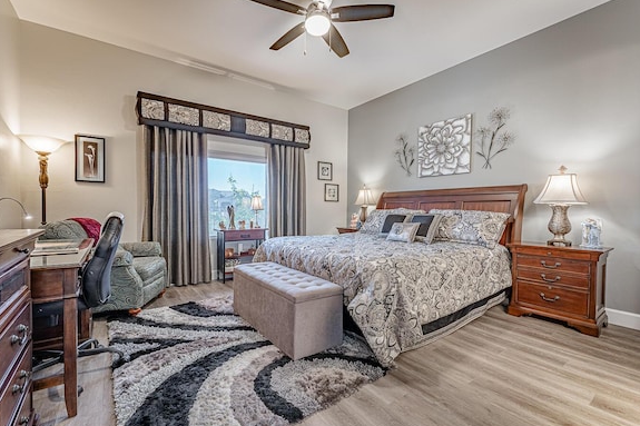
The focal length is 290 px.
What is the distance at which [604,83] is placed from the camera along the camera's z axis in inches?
118

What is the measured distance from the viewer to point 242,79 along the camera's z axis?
4582mm

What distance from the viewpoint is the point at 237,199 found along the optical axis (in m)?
4.82

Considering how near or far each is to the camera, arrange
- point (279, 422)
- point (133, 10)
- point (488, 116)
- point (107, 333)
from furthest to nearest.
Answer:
point (488, 116) → point (133, 10) → point (107, 333) → point (279, 422)

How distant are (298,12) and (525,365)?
337 cm

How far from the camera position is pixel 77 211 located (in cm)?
346

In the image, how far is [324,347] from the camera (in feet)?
7.24

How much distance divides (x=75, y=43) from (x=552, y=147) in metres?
5.60

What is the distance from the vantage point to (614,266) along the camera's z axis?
116 inches

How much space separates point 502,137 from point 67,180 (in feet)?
17.3

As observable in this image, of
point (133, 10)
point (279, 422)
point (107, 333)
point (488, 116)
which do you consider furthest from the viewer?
point (488, 116)

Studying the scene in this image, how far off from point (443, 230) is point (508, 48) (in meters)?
2.38

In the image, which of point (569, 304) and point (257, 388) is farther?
point (569, 304)

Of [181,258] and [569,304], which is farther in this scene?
[181,258]

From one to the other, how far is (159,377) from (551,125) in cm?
438

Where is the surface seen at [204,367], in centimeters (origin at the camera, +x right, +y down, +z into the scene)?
(-79, 106, 199)

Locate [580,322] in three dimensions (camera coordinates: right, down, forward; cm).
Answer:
(234, 99, 270)

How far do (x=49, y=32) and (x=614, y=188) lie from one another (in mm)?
6193

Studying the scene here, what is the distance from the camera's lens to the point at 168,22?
3.18 m

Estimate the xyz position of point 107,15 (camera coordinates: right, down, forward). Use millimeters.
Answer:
(-2228, -2069, 3061)

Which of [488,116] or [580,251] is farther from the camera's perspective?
[488,116]

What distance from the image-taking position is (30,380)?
4.34 feet

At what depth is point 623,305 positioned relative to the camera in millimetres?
2883
